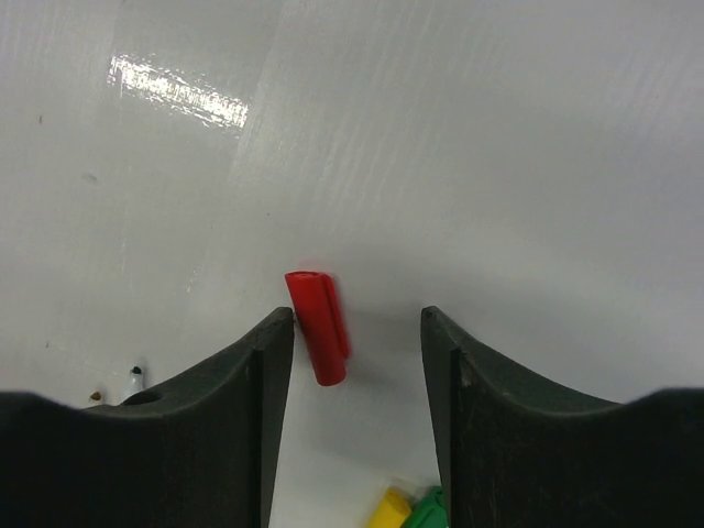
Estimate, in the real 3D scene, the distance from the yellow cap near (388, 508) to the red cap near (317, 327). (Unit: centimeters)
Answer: 7.9 centimeters
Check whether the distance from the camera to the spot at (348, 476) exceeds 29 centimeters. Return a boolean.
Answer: false
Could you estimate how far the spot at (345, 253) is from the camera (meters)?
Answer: 0.148 meters
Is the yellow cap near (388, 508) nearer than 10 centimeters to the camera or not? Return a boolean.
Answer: false
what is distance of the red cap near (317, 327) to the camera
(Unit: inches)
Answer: 5.8 inches
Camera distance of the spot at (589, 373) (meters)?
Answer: 0.154 meters
